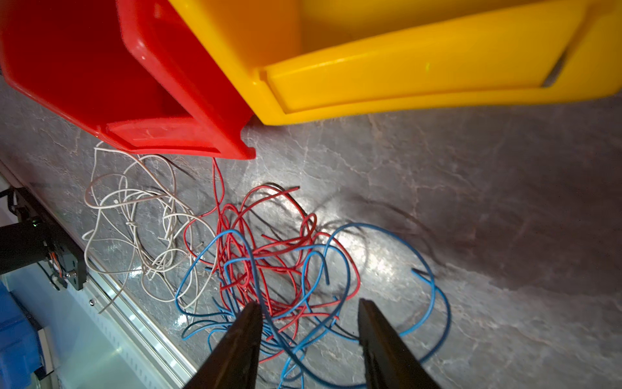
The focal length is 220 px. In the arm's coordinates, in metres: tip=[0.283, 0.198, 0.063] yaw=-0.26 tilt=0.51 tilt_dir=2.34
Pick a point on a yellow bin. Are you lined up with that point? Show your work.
Yellow bin: at (314, 60)
Where the gripper would land: (343, 258)
Error right in the image ≈ 0.000 m
Error up in the image ≈ 0.095 m
Image right, in the arm's axes = (cos(yaw), sin(yaw)) = (cos(-0.26), sin(-0.26)) = (0.966, -0.257)
Image up, in the arm's axes = (-sin(yaw), cos(yaw)) = (0.257, 0.966)
Move = error right * image right + error up * image up = 0.000 * (0.966, -0.257) + 0.095 * (0.257, 0.966) = (0.024, 0.092) m
New position = tip + move = (0.283, 0.198) + (0.024, 0.092) = (0.307, 0.290) m
Length of the move = sqrt(0.024^2 + 0.092^2) = 0.095 m
Lined up (within 0.02 m)? 0.095 >= 0.02, so no
